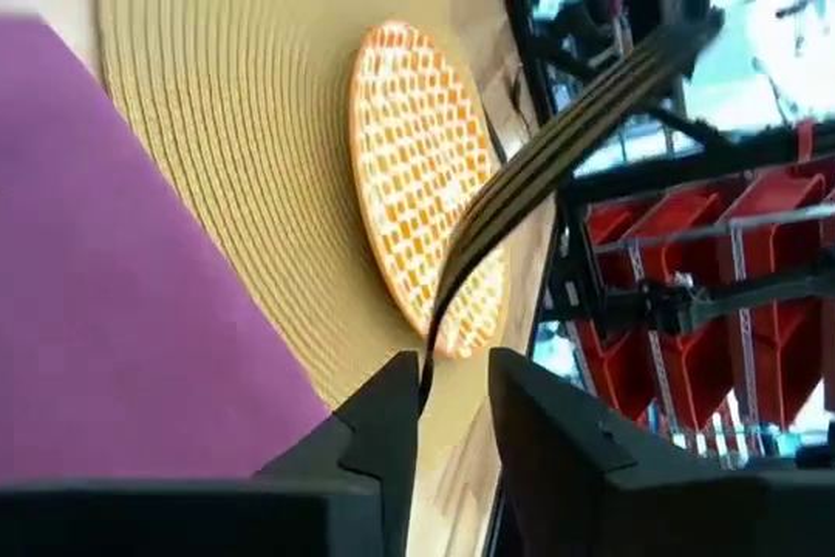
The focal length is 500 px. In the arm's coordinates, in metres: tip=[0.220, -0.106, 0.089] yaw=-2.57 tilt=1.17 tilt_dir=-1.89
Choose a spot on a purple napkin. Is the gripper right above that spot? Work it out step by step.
Purple napkin: pixel (109, 369)
Where the gripper would land: (157, 387)
Error right in the image ~ -0.017 m
Error up in the image ~ 0.004 m
Image right, in the arm's axes = (cos(yaw), sin(yaw)) = (cos(-2.57), sin(-2.57)) = (-0.841, -0.541)
Image up, in the arm's axes = (-sin(yaw), cos(yaw)) = (0.541, -0.841)
Move = error right * image right + error up * image up = -0.017 * (-0.841, -0.541) + 0.004 * (0.541, -0.841) = (0.016, 0.006) m
Target = tip + move = (0.220, -0.106) + (0.016, 0.006) = (0.236, -0.100) m
Length of the move = sqrt(0.016**2 + 0.006**2) = 0.017 m
Lined up (within 0.02 m)? 0.017 < 0.02, so yes
